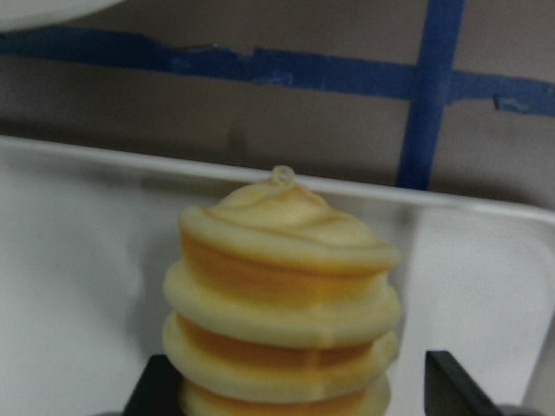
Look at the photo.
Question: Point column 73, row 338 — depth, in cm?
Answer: 16.2 cm

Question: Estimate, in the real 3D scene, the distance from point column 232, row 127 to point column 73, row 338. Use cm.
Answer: 9.3 cm

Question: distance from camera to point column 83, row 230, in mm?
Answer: 149 mm

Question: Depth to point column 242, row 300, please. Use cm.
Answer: 11.1 cm

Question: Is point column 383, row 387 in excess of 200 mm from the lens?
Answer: no

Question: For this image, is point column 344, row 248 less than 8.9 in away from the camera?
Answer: yes

